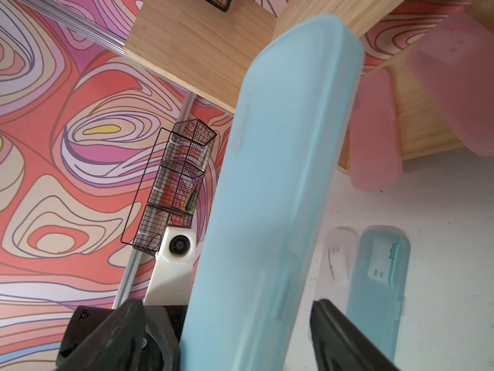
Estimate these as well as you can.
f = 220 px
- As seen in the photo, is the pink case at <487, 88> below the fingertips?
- No.
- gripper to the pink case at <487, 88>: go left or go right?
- Looks like right.
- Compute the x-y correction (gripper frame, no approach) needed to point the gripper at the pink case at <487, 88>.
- Go 0.297 meters to the right and 0.072 meters up.
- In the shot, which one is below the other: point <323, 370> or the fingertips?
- In the shot, point <323, 370> is below the fingertips.
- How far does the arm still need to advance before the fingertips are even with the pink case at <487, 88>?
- Still 0.214 meters.
